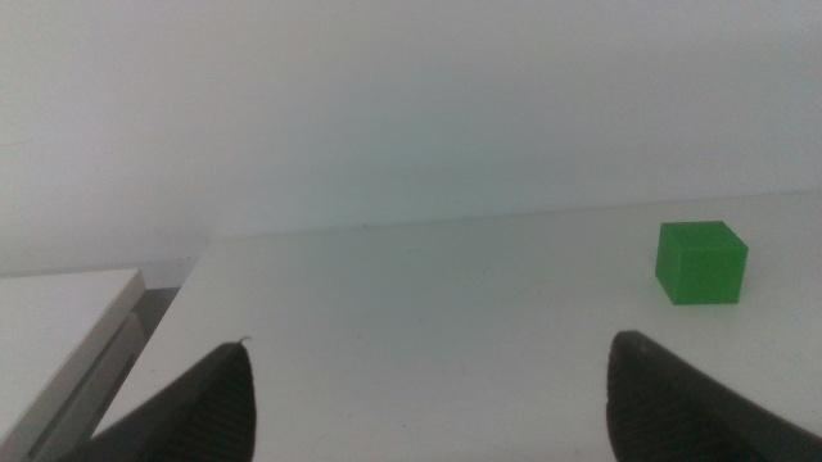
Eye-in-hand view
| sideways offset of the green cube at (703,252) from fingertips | right by 22.0 cm |
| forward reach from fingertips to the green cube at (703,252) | 30.7 cm |
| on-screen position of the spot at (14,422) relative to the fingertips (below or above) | below |
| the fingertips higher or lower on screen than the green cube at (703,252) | lower |
